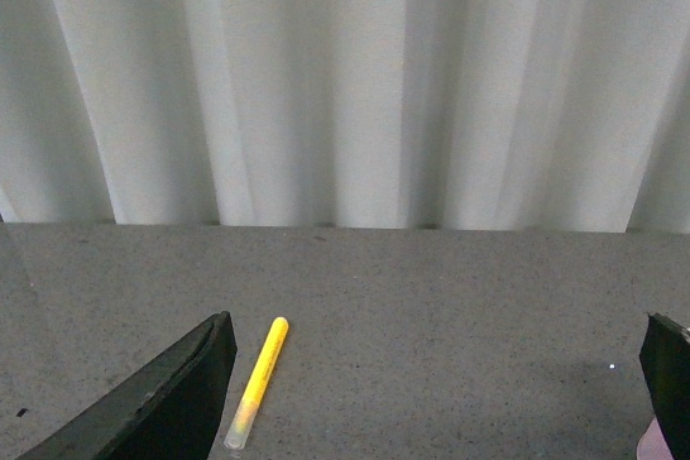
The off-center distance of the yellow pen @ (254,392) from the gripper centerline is 11.6 cm left.
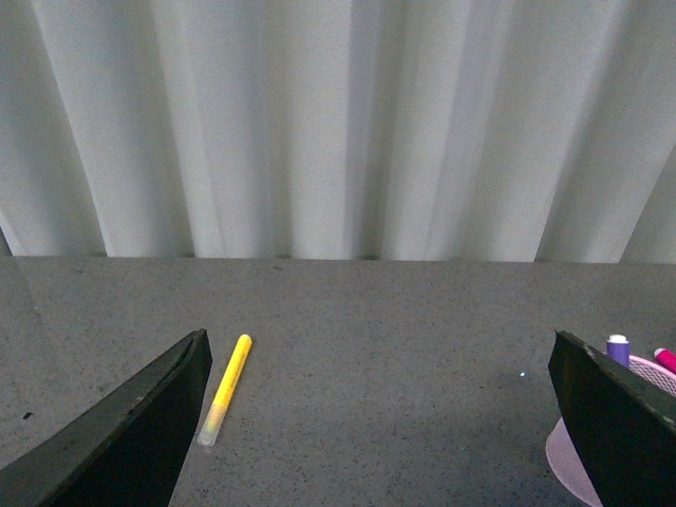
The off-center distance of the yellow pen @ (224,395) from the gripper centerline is 11.8 cm left.
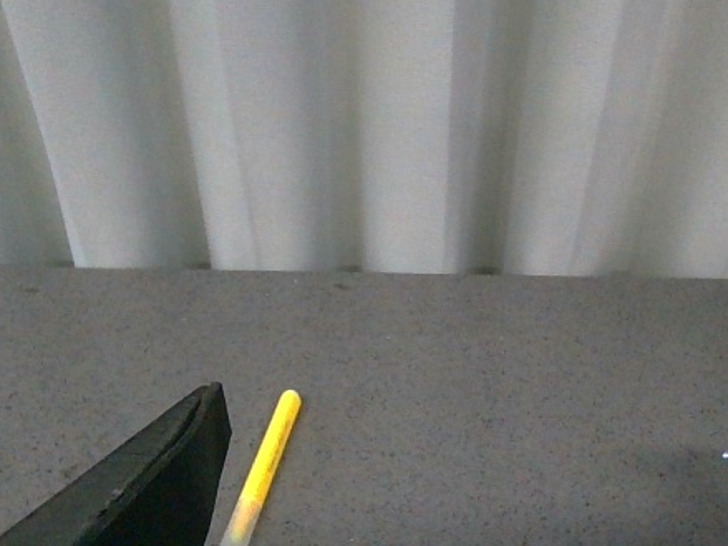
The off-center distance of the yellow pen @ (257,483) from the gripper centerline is 11.5 cm left.
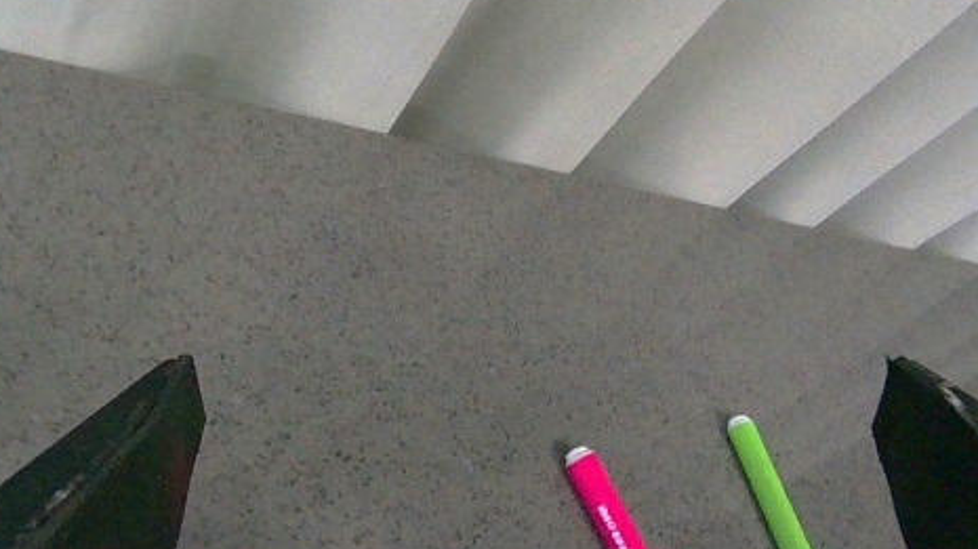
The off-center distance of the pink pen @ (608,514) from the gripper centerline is 6.1 cm right.
